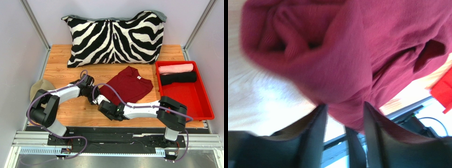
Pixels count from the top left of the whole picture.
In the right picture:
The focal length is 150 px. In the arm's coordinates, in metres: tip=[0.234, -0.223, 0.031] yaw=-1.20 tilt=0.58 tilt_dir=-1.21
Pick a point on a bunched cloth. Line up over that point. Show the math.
Bunched cloth: at (334, 70)
Where the gripper would land: (344, 103)
Gap right in the picture ≈ -0.009 m
Gap up in the picture ≈ 0.052 m
Picture right, in the arm's axes = (cos(yaw), sin(yaw)) = (cos(-1.20), sin(-1.20)) = (0.362, -0.932)
Picture up, in the arm's axes = (-sin(yaw), cos(yaw)) = (0.932, 0.362)
Move = gap right · picture right + gap up · picture up = -0.009 · (0.362, -0.932) + 0.052 · (0.932, 0.362) = (0.045, 0.027) m
Goal = tip + move = (0.234, -0.223) + (0.045, 0.027) = (0.279, -0.196) m
Distance to move = √(0.045² + 0.027²) = 0.052 m
Already lined up (within 0.02 m)? 0.052 ≥ 0.02, so no
